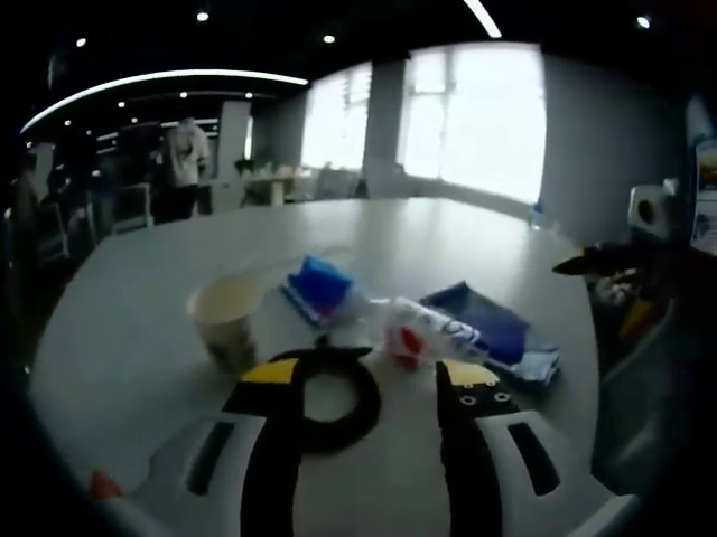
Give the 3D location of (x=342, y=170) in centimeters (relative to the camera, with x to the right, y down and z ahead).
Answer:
(-29.8, -107.6, 261.0)

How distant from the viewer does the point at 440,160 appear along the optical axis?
2429mm

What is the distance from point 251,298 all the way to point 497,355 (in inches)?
10.94

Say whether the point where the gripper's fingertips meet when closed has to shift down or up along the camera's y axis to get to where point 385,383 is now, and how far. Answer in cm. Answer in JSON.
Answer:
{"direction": "down", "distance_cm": 6.9}

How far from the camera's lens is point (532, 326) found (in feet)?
1.02

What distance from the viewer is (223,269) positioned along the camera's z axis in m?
0.40

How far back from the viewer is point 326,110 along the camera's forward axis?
3549 mm

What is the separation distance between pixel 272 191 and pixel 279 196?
18.6cm

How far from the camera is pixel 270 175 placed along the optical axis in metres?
3.10

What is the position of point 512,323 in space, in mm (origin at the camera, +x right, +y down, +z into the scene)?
(210, 88, 293)

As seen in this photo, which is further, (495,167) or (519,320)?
(495,167)

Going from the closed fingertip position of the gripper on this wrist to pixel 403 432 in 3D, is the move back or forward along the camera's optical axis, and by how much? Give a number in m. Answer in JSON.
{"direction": "forward", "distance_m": 0.037}

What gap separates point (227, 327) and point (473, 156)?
8.537 ft

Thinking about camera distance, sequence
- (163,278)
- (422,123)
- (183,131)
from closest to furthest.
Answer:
(163,278) < (183,131) < (422,123)

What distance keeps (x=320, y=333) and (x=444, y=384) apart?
0.21 meters

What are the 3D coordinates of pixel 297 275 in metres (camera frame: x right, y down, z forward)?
(-0.113, 0.020, 0.369)

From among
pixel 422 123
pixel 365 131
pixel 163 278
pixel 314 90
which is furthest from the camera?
pixel 314 90

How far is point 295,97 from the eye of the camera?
4.08 m

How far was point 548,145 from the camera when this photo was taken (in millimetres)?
1505

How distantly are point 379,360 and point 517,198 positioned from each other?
7.542ft

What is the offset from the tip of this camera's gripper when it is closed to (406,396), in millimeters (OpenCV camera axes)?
(39, 76, 75)

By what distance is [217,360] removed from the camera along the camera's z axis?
0.568ft

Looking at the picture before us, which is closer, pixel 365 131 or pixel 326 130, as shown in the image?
pixel 365 131

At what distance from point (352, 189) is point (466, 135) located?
1425 mm

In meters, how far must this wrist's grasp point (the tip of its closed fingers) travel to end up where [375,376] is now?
0.12

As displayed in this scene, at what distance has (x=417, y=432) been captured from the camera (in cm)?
16.1

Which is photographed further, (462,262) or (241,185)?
(241,185)
